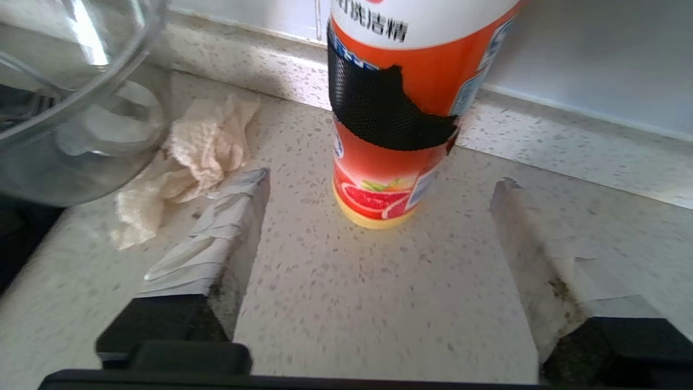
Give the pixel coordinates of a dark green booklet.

I can't see the dark green booklet here.

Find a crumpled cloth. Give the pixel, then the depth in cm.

[189, 157], 21.0 centimetres

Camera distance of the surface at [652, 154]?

Close to 20.2 centimetres.

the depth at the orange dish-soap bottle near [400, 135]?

About 12.9 centimetres from the camera.

